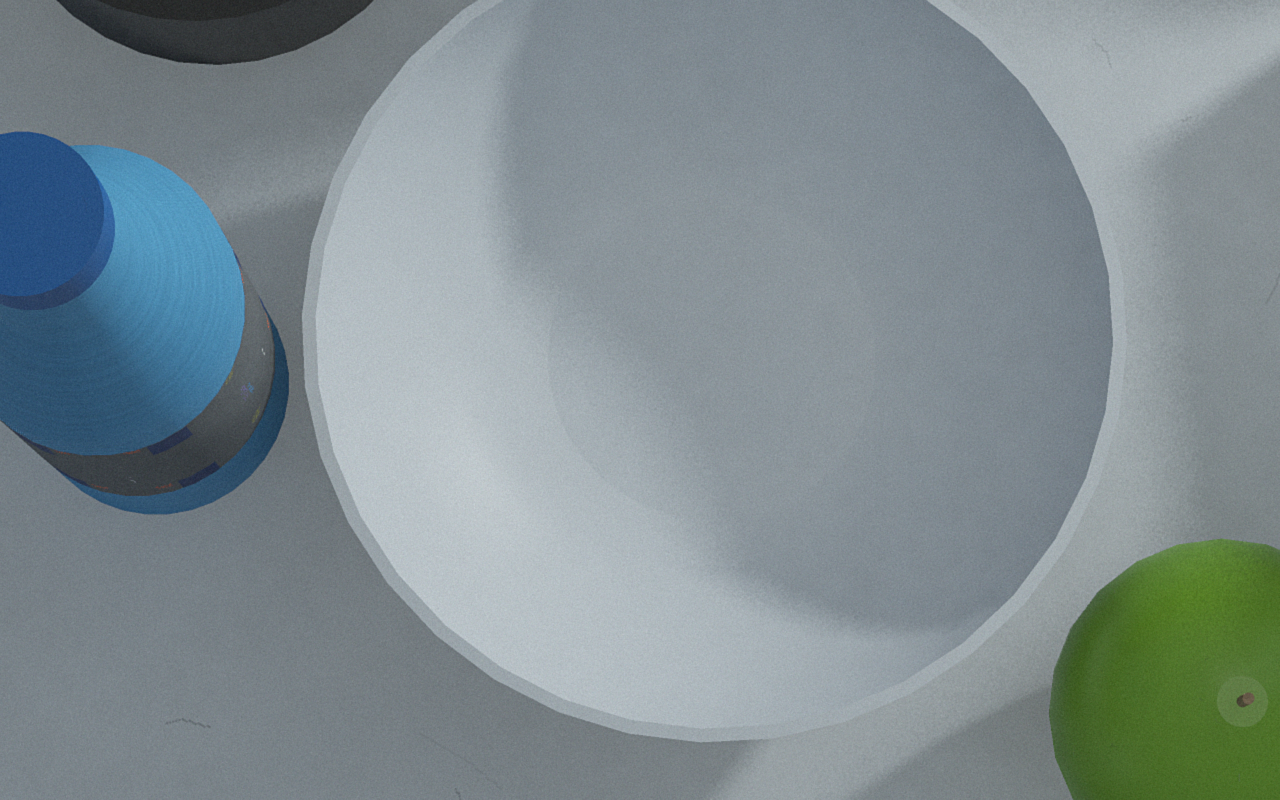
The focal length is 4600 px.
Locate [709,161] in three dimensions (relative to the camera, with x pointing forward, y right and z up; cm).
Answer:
(105.5, 1.6, 5.5)

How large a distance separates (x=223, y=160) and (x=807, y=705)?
0.620 ft

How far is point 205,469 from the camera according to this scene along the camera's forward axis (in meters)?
1.000

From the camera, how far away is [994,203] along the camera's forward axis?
40.80 inches

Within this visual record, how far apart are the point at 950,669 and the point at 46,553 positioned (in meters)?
0.208

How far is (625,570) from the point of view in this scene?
104.0 centimetres

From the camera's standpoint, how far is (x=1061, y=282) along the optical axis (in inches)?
40.35

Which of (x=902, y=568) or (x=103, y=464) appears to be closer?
(x=103, y=464)

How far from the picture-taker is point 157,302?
2.906 feet

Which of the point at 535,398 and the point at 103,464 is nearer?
the point at 103,464

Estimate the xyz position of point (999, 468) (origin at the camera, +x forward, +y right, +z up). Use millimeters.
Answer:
(1030, 81, -15)

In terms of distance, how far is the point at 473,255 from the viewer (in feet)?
3.432

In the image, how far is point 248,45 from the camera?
1046 mm

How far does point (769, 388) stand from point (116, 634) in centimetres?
15.9

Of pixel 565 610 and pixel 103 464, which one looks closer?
pixel 103 464

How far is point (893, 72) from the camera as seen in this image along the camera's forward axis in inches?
40.83

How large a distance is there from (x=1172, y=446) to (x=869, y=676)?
0.320 ft
